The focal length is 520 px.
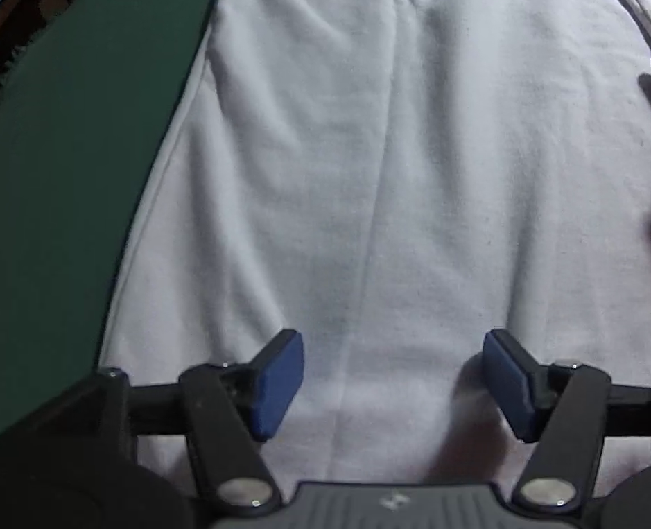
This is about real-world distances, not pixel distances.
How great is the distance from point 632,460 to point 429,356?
0.08 m

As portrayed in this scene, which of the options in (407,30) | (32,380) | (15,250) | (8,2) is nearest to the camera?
(32,380)

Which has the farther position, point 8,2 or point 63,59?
point 8,2

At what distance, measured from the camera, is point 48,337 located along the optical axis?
0.622 ft

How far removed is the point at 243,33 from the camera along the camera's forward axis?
25.3 centimetres

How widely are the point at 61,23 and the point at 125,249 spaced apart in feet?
0.68

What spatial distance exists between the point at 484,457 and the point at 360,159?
0.12 metres

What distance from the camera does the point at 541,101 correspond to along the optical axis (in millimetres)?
207

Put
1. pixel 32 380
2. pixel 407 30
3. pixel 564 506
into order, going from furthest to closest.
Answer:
pixel 407 30, pixel 32 380, pixel 564 506

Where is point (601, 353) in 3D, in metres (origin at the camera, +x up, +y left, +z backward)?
(-0.032, -0.091, -0.156)

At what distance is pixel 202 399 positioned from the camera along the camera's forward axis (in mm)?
90

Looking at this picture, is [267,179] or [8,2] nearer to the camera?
[267,179]

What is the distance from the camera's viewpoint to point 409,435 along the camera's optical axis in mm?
157

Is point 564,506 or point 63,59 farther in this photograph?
point 63,59

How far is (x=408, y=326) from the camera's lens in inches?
6.86

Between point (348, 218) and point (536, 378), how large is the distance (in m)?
0.11

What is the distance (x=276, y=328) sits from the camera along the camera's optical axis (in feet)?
0.59

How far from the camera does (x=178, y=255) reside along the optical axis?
0.650ft

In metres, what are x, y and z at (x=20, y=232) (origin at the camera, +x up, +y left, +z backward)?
(0.012, 0.145, -0.215)

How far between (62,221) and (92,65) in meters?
0.11

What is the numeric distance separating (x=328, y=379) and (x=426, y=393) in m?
0.03

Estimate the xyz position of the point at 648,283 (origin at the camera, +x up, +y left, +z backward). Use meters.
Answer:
(-0.009, -0.117, -0.164)

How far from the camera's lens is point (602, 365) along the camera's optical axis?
15.4cm
